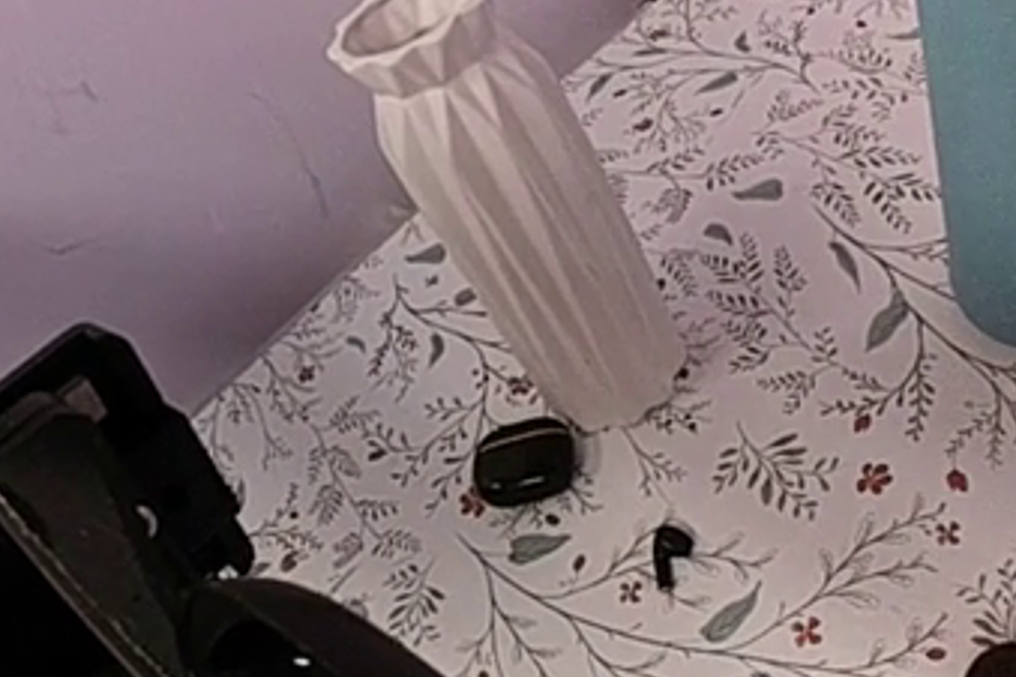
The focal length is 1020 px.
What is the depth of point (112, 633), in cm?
13.5
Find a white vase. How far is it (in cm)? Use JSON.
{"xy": [481, 139], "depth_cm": 38.7}
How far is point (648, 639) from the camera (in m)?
0.439
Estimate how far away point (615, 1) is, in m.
0.800
